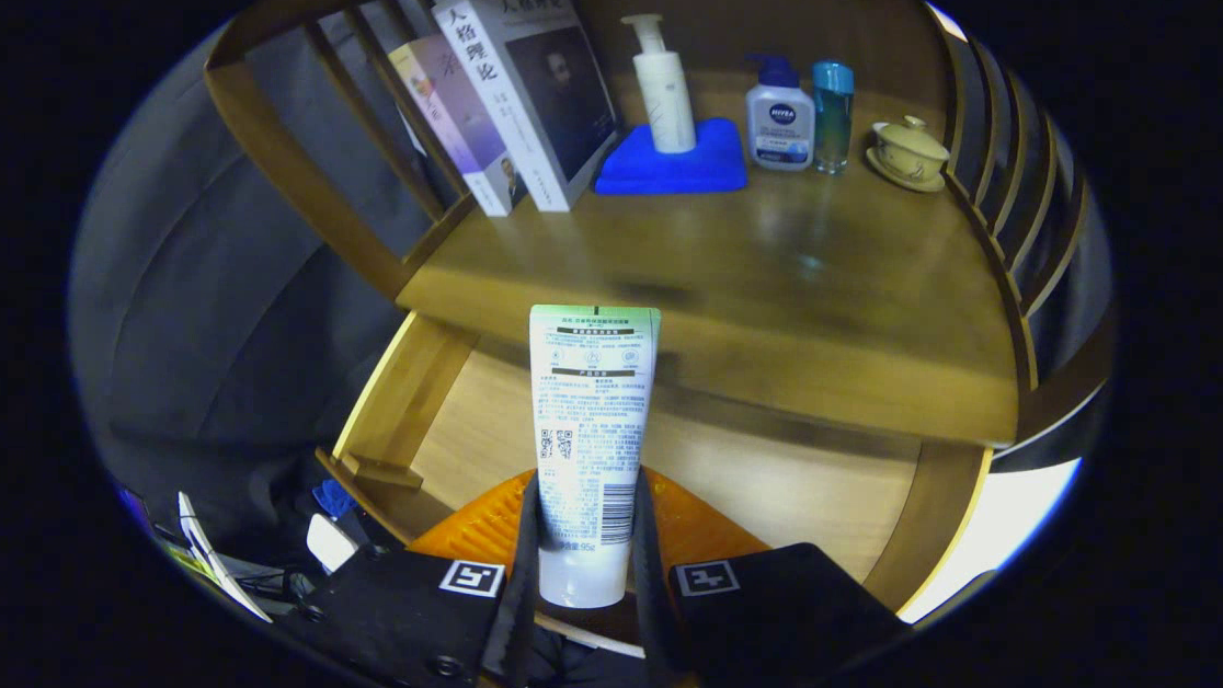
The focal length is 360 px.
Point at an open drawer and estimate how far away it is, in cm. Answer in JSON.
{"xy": [733, 459], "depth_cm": 26.8}
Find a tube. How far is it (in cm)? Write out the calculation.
Position in the image: (586, 448)
Opposite edges: (535, 456), (640, 459)
Apparent span = sqrt((640 - 535)**2 + (459 - 456)**2) = 105 px
Actual span ~ 3.4 cm
Depth = focal length * actual span / apparent span = 360 * 3.4 / 105 = 11.7 cm
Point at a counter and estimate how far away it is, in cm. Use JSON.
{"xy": [762, 262], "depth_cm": 22.7}
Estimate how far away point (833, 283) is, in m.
0.202
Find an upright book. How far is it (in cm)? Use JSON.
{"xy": [532, 88], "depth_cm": 21.4}
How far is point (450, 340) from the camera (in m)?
0.363
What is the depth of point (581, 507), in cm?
11.1
